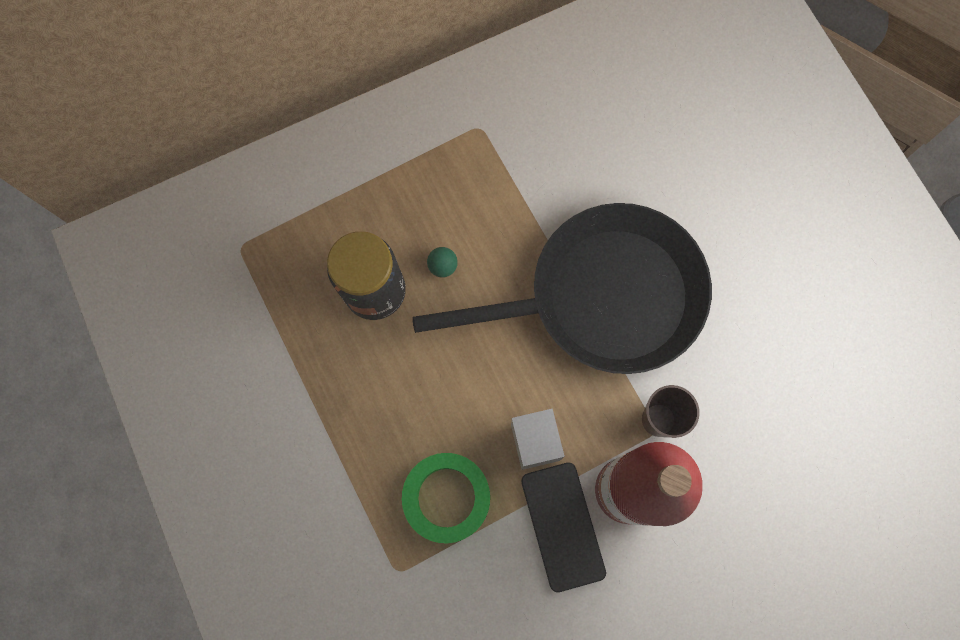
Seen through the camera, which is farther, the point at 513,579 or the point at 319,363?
the point at 319,363

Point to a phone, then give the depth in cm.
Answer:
[563, 527], 109.0 cm

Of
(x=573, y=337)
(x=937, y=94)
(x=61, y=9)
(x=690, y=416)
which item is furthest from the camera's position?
(x=937, y=94)

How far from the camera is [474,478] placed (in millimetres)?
1091

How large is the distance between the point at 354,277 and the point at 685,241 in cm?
45.6

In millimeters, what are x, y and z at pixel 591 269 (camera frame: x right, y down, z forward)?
(157, -71, 1174)

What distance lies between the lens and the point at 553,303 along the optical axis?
3.818ft

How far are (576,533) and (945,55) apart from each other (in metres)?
1.376

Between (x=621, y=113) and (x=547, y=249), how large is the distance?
0.255m

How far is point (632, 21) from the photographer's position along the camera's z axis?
1267 mm

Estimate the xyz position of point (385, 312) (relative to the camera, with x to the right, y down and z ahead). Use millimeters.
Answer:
(-129, -10, 1139)

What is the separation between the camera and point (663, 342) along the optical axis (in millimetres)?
1147

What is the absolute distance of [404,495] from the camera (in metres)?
1.089

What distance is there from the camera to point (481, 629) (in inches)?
42.21

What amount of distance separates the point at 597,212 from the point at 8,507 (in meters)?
1.595

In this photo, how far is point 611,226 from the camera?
117.9cm

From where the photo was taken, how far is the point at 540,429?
3.430 ft

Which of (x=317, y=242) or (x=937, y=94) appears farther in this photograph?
(x=937, y=94)
